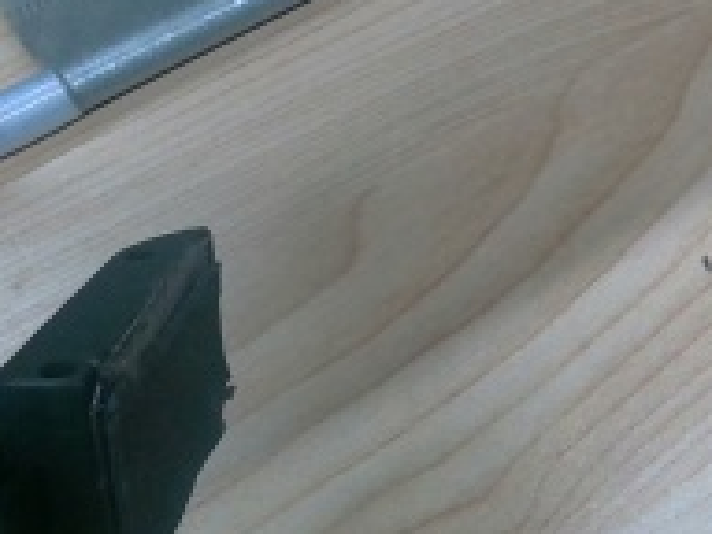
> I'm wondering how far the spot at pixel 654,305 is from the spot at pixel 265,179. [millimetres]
87 mm.
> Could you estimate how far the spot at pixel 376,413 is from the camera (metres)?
0.159 m.
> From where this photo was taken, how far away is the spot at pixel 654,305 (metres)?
0.164 m.
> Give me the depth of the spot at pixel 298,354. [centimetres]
16.4 cm.
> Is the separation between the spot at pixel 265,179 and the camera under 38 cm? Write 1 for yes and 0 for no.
1
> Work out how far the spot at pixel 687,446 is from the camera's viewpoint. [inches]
6.1 in.
